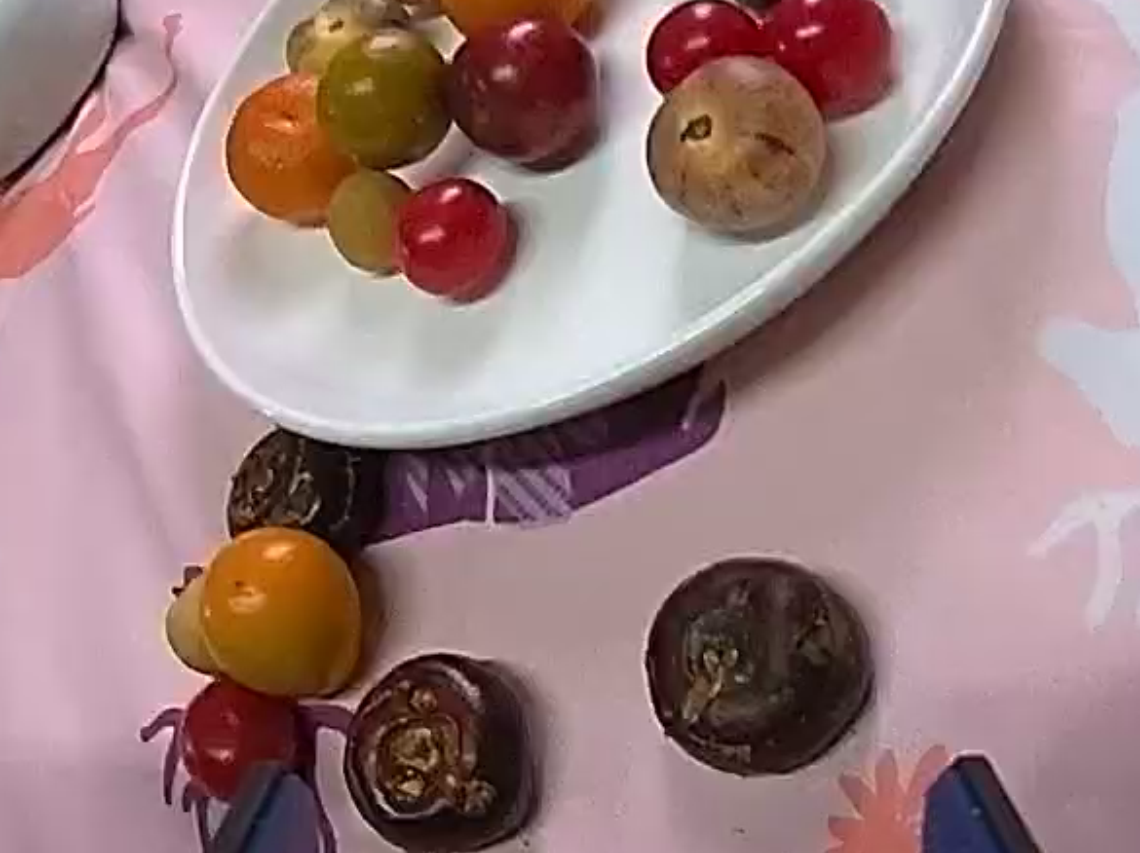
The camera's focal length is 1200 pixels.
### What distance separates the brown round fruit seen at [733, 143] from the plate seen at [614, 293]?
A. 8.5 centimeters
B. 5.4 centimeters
B. 5.4 centimeters

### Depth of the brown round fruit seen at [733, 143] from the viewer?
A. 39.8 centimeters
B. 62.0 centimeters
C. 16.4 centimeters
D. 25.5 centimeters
D. 25.5 centimeters

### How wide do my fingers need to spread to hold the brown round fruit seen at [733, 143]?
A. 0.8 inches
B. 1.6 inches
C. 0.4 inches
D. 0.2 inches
B. 1.6 inches

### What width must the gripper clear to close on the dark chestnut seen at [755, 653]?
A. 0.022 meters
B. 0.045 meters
B. 0.045 meters

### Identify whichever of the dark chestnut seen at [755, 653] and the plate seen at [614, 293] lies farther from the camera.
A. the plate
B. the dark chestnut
A. the plate

